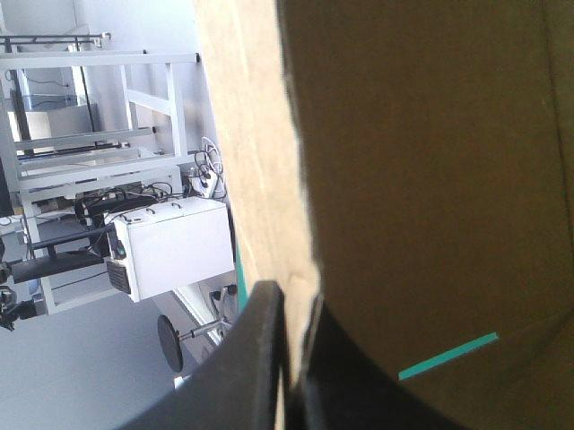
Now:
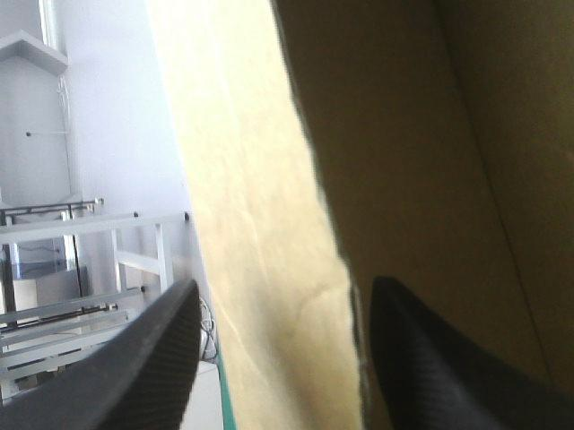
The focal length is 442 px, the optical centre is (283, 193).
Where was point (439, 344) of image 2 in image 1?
on the gripper
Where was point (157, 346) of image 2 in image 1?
on the gripper
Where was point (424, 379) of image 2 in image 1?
on the gripper
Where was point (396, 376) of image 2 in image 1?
on the gripper
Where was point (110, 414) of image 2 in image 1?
on the gripper
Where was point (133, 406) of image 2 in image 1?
on the gripper
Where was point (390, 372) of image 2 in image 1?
on the gripper
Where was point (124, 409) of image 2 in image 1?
on the gripper
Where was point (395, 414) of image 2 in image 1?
on the gripper
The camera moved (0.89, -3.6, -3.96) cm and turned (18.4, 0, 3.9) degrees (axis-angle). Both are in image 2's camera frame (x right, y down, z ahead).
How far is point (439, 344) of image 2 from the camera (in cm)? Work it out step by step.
Match in image 1: it moves with the camera, so can't triangulate
Depth by eye ~ 8.2 cm
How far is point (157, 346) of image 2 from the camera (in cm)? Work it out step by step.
Match in image 1: it moves with the camera, so can't triangulate
Depth by eye ~ 8.5 cm
